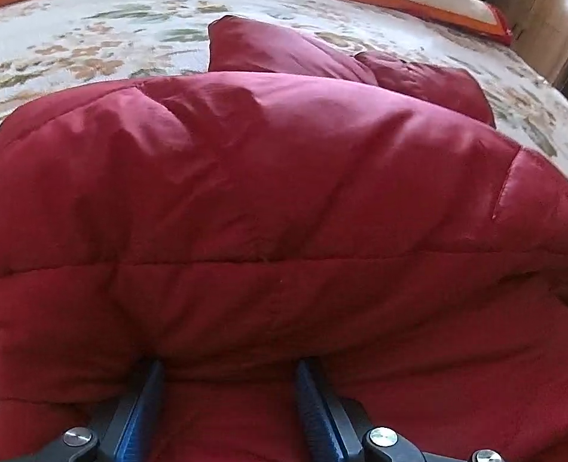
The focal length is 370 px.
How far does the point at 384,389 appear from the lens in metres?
0.113

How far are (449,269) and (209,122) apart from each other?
0.279 ft

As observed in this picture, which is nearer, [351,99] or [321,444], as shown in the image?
[321,444]

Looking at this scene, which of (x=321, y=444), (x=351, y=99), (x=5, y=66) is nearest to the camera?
(x=321, y=444)

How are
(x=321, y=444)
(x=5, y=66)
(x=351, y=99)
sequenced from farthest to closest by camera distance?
(x=5, y=66) → (x=351, y=99) → (x=321, y=444)

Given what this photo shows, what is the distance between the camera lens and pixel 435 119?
12.1 cm

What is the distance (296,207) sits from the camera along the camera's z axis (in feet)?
0.328

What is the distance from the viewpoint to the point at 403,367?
0.115 meters

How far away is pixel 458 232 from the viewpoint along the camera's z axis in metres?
0.111

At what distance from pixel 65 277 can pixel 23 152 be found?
0.041m

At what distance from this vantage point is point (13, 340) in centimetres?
8.1

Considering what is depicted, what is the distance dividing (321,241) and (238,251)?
23 mm

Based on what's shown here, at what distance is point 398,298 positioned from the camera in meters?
0.109

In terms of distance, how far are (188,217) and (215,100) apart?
3.6 centimetres

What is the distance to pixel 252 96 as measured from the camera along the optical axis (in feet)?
0.346

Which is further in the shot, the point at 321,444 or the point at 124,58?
the point at 124,58

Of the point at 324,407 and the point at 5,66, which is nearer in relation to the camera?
the point at 324,407

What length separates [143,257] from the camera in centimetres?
9.4

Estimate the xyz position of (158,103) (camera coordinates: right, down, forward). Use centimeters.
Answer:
(-3.7, -3.9, 10.5)

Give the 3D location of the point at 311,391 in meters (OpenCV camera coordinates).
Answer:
(0.009, 0.044, 0.096)

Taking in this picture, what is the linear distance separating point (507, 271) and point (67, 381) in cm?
15.0

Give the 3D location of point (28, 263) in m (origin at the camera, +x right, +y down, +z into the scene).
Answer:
(-0.070, 0.008, 0.086)

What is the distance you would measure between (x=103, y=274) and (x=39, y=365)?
34 millimetres
